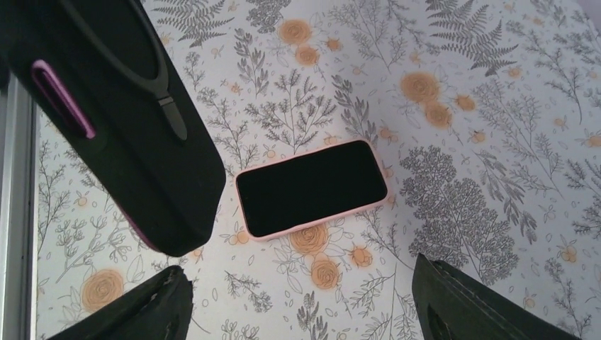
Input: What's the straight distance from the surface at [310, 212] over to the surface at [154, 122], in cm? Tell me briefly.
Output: The surface at [310, 212] and the surface at [154, 122] sit about 22.3 centimeters from each other.
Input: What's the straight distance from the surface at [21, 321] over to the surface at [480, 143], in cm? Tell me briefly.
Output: The surface at [21, 321] and the surface at [480, 143] sit about 49.4 centimeters from each other.
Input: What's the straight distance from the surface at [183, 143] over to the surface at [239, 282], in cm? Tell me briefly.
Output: The surface at [183, 143] and the surface at [239, 282] sit about 21.8 centimeters from each other.
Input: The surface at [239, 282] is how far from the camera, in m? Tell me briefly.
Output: From the lens, the surface at [239, 282] is about 0.290 meters away.
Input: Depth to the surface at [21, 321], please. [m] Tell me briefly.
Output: Along the camera's viewing axis, the surface at [21, 321] is 0.279 meters out.
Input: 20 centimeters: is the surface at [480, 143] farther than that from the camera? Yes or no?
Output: yes
